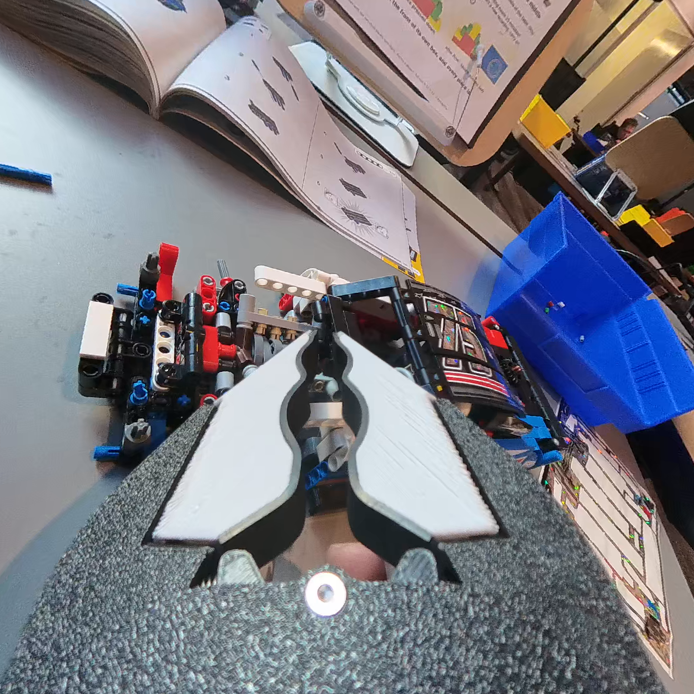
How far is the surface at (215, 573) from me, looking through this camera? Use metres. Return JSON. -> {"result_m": 0.056}
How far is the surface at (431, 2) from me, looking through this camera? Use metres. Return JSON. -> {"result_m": 0.418}
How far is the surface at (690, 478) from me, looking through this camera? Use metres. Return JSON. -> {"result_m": 0.416}
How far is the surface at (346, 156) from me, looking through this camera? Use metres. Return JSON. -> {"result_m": 0.420}
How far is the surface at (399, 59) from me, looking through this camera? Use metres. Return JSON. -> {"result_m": 0.424}
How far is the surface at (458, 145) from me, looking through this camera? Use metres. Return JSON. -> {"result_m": 0.481}
